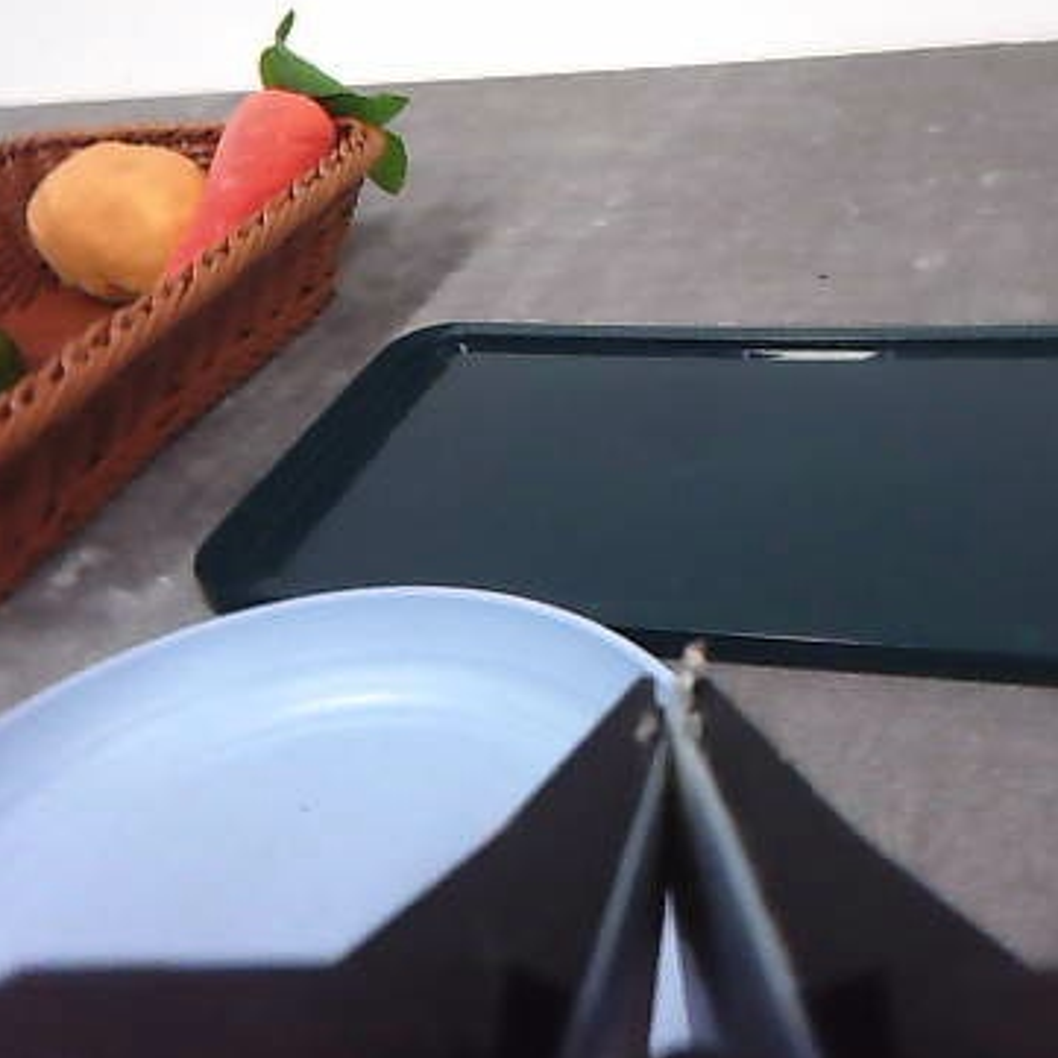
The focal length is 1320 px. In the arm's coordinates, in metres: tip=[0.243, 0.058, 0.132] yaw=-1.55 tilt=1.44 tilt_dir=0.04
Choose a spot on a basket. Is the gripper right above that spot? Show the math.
Basket: pixel (1, 505)
Spot straight below the gripper: below the picture
Offset right in the picture ≈ -0.196 m
Offset up in the picture ≈ 0.212 m
Picture right, in the arm's axes = (cos(yaw), sin(yaw)) = (cos(-1.55), sin(-1.55)) = (0.021, -1.000)
Picture up, in the arm's axes = (-sin(yaw), cos(yaw)) = (1.000, 0.021)
Move = offset right · picture right + offset up · picture up = -0.196 · (0.021, -1.000) + 0.212 · (1.000, 0.021) = (0.208, 0.200) m
Target = tip + move = (0.243, 0.058) + (0.208, 0.200) = (0.451, 0.258) m
Length of the move = √(0.208² + 0.200²) = 0.289 m
Lined up (within 0.02 m)? 0.289 ≥ 0.02, so no
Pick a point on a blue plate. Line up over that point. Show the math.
Blue plate: pixel (209, 813)
Spot straight below the gripper: below the picture
Offset right in the picture ≈ -0.120 m
Offset up in the picture ≈ 0.125 m
Picture right, in the arm's axes = (cos(yaw), sin(yaw)) = (cos(-1.55), sin(-1.55)) = (0.021, -1.000)
Picture up, in the arm's axes = (-sin(yaw), cos(yaw)) = (1.000, 0.021)
Move = offset right · picture right + offset up · picture up = -0.120 · (0.021, -1.000) + 0.125 · (1.000, 0.021) = (0.122, 0.123) m
Target = tip + move = (0.243, 0.058) + (0.122, 0.123) = (0.365, 0.181) m
Length of the move = √(0.122² + 0.123²) = 0.173 m
Lined up to begin with (within 0.02 m)? 0.173 ≥ 0.02, so no
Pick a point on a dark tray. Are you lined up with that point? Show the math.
Dark tray: pixel (737, 493)
Spot straight below the gripper: below the picture
Offset right in the picture ≈ 0.008 m
Offset up in the picture ≈ 0.222 m
Picture right, in the arm's axes = (cos(yaw), sin(yaw)) = (cos(-1.55), sin(-1.55)) = (0.021, -1.000)
Picture up, in the arm's axes = (-sin(yaw), cos(yaw)) = (1.000, 0.021)
Move = offset right · picture right + offset up · picture up = 0.008 · (0.021, -1.000) + 0.222 · (1.000, 0.021) = (0.222, -0.003) m
Target = tip + move = (0.243, 0.058) + (0.222, -0.003) = (0.465, 0.055) m
Length of the move = √(0.222² + (-0.003)²) = 0.222 m
Lined up (within 0.02 m)? 0.222 ≥ 0.02, so no
